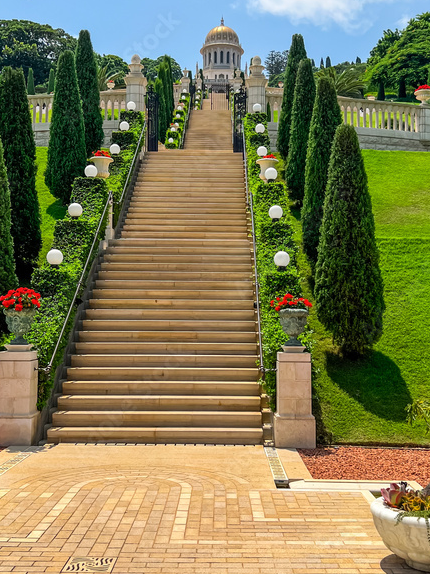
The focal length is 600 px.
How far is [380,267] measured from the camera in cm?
1532

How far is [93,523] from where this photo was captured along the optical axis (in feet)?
21.4

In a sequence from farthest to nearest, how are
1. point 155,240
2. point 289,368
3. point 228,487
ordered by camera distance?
1. point 155,240
2. point 289,368
3. point 228,487

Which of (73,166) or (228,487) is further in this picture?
(73,166)

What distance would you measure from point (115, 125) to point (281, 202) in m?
11.0

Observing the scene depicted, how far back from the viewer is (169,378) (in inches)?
473

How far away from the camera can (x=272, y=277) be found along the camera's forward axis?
41.6 ft

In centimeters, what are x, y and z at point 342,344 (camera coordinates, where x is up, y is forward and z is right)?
(-121, 1275, 270)

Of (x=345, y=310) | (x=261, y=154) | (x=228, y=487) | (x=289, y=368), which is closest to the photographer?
(x=228, y=487)

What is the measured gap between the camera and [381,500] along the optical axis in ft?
18.9

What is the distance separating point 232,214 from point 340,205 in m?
5.33

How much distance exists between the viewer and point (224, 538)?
20.3 ft

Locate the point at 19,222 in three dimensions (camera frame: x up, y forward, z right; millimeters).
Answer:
(1715, 15943, -5179)

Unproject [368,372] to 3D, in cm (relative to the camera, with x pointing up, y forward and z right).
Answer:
(-173, 1227, 312)

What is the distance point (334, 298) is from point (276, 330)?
6.65 ft

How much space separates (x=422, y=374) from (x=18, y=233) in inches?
416

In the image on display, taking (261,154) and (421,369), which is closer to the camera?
(421,369)

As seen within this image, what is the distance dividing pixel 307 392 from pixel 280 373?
1.87 ft

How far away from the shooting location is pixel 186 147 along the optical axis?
28955mm

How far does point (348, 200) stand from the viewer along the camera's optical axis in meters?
13.5

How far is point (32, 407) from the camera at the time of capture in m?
10.6

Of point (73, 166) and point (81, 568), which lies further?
point (73, 166)

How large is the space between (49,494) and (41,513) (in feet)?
2.35
